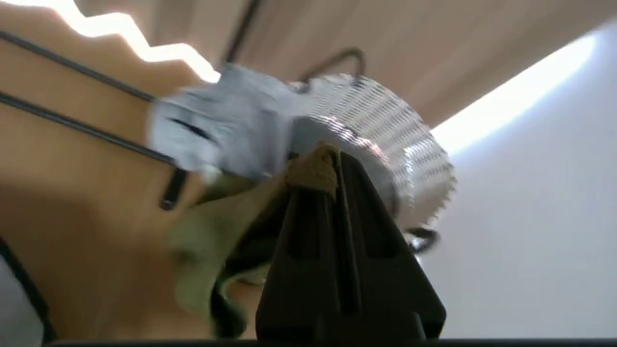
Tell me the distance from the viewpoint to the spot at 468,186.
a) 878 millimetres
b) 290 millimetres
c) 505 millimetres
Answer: a
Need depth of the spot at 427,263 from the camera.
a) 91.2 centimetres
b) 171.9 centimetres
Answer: a
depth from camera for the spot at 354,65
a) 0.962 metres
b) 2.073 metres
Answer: a
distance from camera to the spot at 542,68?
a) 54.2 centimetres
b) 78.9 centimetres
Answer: b
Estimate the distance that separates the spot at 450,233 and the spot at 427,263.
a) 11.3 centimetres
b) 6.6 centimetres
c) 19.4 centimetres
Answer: a
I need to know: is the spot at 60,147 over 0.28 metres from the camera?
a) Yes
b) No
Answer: a
